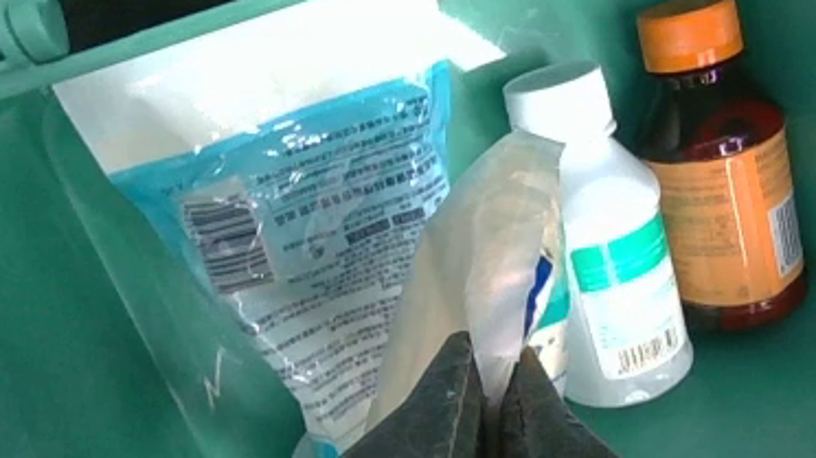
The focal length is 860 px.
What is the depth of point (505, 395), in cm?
12.1
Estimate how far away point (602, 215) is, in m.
0.24
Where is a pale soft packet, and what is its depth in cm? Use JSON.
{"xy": [479, 259], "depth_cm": 14.6}
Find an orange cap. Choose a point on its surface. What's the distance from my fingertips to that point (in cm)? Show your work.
Where the fingertips would meet: at (493, 363), depth ≈ 14.9 cm
Orange cap: at (692, 36), depth ≈ 24.2 cm
Ahead = object depth - fingertip depth = 24.2 - 14.9 = 9.3 cm
Right of the fingertips ≈ 5.5 cm
Down from the fingertips ≈ -8.0 cm
Straight-line distance = sqrt(ahead^2 + right^2 + down^2) = sqrt(9.3^2 + 5.5^2 + (-8.0)^2) = 13.4 cm
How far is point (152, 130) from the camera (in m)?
0.21
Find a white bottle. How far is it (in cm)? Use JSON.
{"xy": [597, 250], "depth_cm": 24.0}
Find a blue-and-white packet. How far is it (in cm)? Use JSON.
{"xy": [290, 237], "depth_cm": 22.1}
